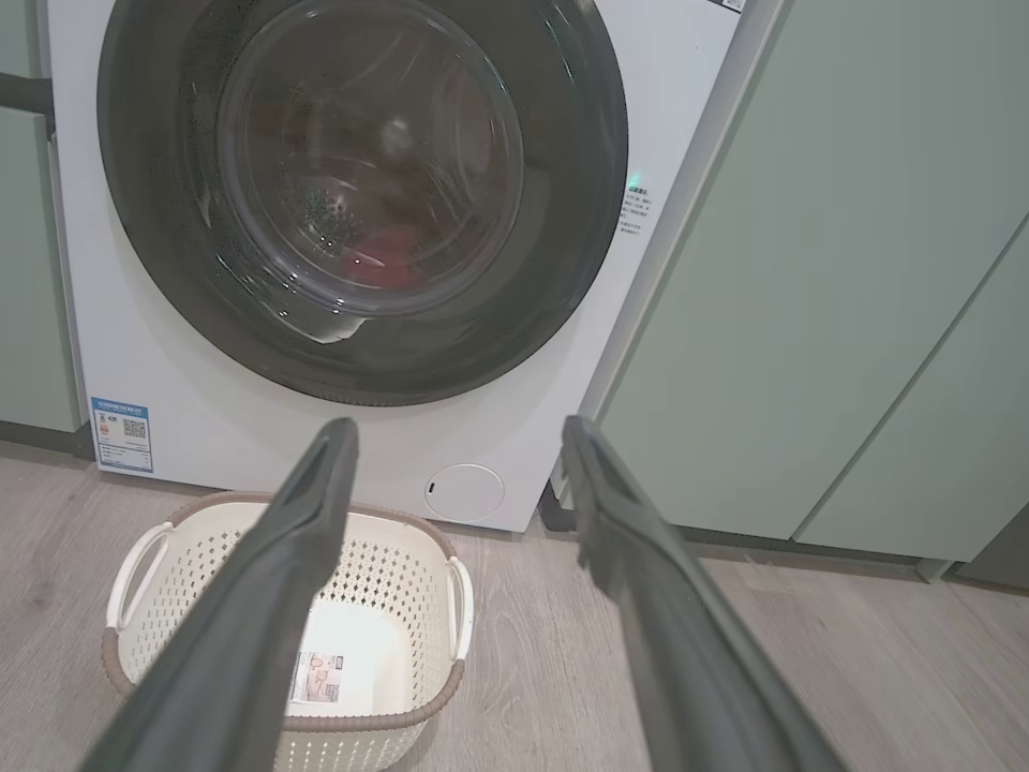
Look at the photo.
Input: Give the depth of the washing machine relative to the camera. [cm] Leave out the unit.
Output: 55.0
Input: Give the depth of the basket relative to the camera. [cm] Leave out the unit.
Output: 62.6
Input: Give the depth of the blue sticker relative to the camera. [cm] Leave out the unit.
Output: 65.4
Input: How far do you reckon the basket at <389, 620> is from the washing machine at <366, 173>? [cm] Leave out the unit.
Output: 51.2
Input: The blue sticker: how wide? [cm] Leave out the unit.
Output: 7.0
